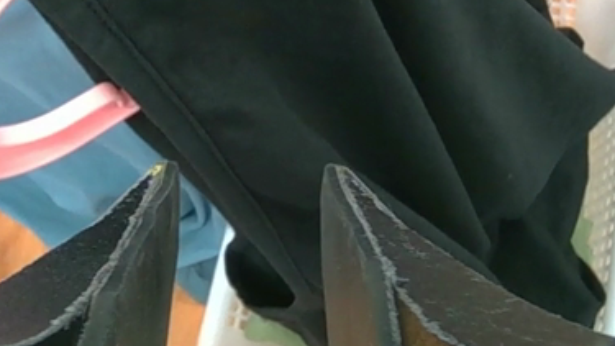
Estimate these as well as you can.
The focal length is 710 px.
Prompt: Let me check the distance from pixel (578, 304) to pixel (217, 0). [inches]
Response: 14.0

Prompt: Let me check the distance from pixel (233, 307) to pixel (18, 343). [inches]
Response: 18.3

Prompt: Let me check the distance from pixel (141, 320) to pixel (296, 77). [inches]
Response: 4.4

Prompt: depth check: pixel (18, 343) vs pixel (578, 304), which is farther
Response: pixel (578, 304)

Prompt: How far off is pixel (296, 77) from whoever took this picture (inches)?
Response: 7.7

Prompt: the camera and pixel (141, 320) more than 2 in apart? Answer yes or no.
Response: Yes

